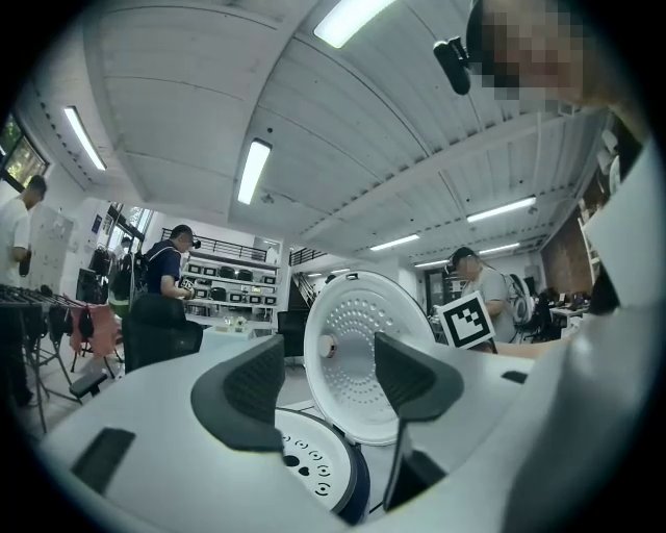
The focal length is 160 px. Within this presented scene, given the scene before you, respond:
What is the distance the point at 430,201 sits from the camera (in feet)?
7.568

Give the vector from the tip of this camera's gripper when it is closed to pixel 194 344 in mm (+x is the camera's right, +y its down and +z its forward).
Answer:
(-783, 417, 543)

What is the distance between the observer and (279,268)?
10.810 ft

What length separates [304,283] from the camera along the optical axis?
249.24 inches

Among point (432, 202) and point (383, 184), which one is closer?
point (383, 184)

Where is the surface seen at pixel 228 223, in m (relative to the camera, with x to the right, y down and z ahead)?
(-2.174, -0.794, 2.918)

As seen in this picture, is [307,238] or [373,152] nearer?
[373,152]

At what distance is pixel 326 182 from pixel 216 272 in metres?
2.348

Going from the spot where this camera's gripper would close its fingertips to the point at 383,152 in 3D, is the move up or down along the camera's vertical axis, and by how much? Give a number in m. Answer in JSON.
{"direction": "up", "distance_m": 1.308}

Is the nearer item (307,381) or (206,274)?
(307,381)

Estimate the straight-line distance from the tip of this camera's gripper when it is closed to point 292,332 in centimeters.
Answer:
250.2

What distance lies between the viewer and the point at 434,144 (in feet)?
4.315

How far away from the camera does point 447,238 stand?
3509 millimetres

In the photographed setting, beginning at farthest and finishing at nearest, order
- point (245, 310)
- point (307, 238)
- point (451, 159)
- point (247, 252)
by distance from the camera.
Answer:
1. point (247, 252)
2. point (245, 310)
3. point (307, 238)
4. point (451, 159)

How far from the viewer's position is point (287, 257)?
3.567 m

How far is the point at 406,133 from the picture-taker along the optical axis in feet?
4.167

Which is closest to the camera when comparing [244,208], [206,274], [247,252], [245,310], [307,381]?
[307,381]

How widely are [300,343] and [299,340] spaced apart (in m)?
0.038

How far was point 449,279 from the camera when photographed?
4218mm

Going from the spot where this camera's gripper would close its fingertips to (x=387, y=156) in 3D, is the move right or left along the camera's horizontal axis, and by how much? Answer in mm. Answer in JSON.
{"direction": "right", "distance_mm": 658}

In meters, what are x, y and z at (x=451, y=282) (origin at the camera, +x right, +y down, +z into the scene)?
(3.733, 0.681, 4.178)

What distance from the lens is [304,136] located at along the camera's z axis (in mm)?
1397

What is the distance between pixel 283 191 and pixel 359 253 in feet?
9.933

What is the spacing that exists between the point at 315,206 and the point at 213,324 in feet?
8.601

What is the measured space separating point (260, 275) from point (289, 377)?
194.5cm

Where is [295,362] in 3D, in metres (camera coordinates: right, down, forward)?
(-0.621, 1.742, 2.361)

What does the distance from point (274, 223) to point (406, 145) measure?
287.8 centimetres
